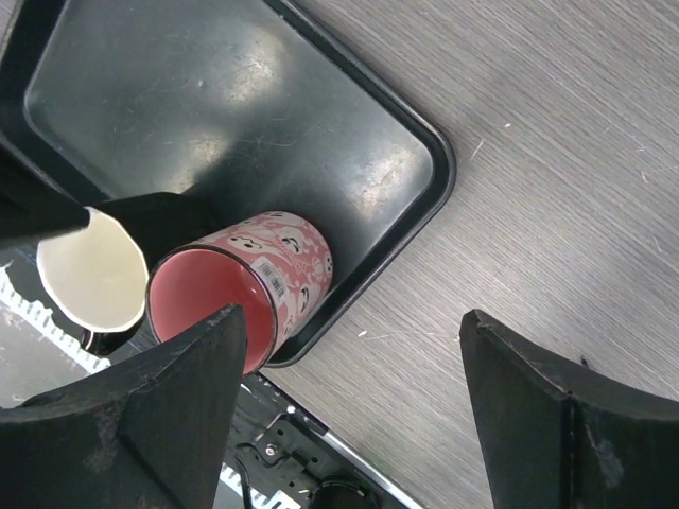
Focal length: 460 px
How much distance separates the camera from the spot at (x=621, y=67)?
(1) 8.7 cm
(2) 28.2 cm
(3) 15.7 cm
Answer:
2
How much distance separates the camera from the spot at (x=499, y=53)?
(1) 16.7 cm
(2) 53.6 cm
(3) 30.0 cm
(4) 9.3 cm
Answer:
3
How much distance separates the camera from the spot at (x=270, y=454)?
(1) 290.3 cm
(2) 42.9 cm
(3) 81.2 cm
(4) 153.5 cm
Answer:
2
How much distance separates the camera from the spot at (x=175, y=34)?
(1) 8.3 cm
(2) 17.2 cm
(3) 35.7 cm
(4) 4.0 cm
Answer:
3
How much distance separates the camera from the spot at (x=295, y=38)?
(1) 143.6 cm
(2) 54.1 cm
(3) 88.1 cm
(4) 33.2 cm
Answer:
4
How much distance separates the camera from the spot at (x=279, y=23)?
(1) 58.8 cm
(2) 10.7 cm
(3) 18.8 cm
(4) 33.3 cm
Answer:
4
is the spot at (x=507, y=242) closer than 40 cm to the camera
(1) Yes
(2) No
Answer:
1
